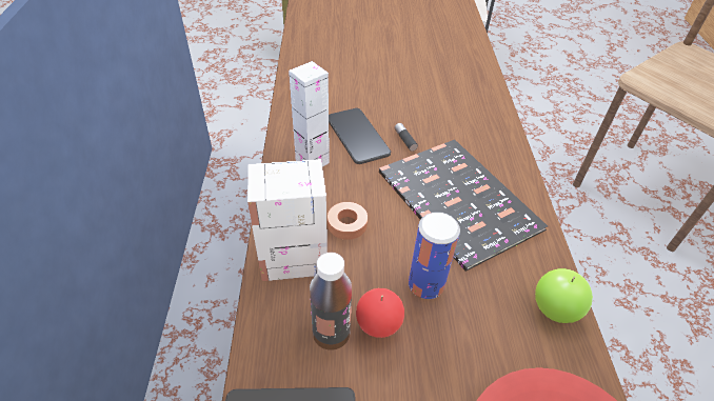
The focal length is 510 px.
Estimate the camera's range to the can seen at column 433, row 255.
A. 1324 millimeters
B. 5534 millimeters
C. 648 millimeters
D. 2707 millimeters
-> C
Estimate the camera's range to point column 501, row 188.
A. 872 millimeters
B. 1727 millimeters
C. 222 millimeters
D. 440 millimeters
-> A
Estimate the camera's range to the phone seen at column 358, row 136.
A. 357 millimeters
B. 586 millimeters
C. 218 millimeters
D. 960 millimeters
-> D
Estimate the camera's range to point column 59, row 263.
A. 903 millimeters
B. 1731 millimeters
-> A
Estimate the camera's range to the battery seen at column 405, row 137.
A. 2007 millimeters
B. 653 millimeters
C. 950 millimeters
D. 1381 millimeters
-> C
